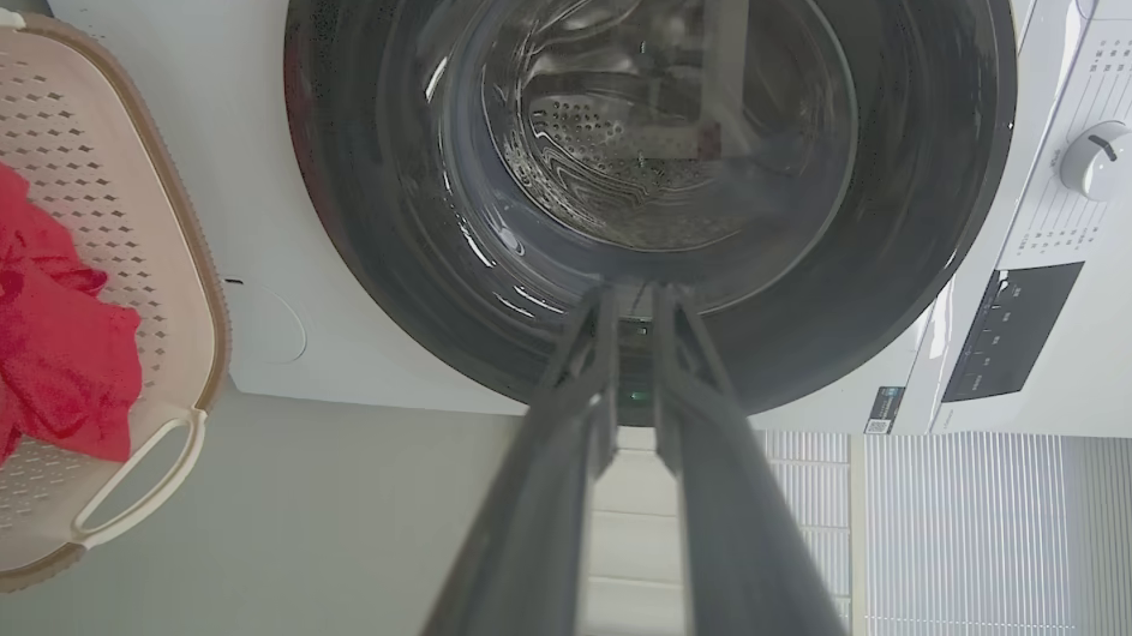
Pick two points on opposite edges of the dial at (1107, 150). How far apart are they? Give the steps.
Physical size ≈ 5.8 cm
Opposite edges: (1085, 195), (1121, 123)
Size in pixels = √((1121 - 1085)² + (195 - 123)²) = 80 px
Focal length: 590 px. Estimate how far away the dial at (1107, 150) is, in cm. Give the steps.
Depth = focal length × physical size / size in pixels = 590 × 5.8 / 80 = 42.8 cm
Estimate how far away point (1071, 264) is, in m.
0.493
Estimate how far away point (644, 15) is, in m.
0.440
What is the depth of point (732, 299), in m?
0.514
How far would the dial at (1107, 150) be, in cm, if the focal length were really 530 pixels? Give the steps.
Depth = focal length × physical size / size in pixels = 530 × 5.8 / 80 = 38.4 cm
